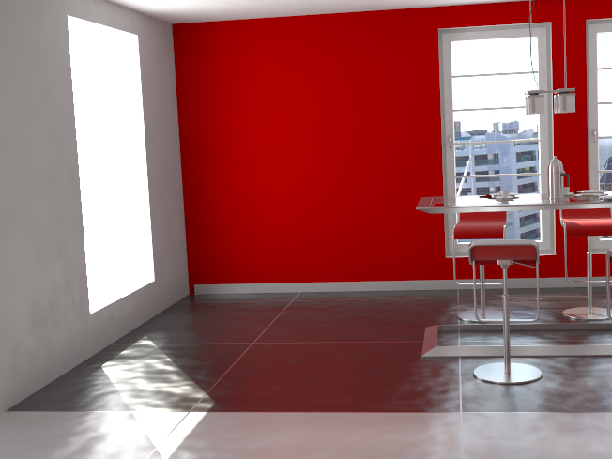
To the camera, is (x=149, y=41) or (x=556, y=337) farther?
(x=149, y=41)

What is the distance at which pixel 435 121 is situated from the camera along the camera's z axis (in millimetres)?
7590

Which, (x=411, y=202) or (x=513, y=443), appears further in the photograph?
(x=411, y=202)

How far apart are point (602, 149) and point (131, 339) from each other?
445 centimetres

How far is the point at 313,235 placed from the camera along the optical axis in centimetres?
792

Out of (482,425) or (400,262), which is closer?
(482,425)

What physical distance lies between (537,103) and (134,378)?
3.18 m

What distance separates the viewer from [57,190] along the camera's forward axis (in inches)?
220

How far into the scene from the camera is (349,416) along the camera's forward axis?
14.7ft

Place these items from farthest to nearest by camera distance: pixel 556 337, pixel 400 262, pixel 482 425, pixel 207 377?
pixel 400 262 → pixel 556 337 → pixel 207 377 → pixel 482 425

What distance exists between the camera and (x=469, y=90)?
762cm

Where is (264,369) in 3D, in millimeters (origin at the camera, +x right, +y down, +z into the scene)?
(-270, 910, 5453)

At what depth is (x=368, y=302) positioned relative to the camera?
735cm

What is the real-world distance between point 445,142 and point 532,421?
3.93 m

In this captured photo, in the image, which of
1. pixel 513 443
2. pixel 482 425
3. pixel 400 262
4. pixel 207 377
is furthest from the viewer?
pixel 400 262

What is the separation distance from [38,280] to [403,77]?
3.84 m

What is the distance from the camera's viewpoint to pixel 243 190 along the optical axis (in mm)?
7985

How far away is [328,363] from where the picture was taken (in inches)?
216

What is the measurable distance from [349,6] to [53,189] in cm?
314

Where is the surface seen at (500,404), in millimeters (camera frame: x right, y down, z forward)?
(1063, 953, 4522)

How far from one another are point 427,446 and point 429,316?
2.74m

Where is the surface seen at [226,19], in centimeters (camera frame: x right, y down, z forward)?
(-74, -196, 774)

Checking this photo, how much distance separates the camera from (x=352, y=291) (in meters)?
7.90
